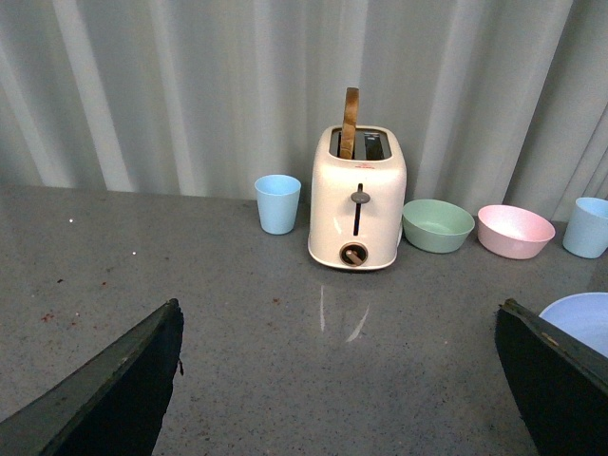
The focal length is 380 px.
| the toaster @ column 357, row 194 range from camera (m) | 0.478 |
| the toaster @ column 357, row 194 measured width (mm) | 124 |
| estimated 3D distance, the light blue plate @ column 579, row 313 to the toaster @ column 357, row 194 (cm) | 28.2 |
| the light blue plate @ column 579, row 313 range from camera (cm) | 41.6 |
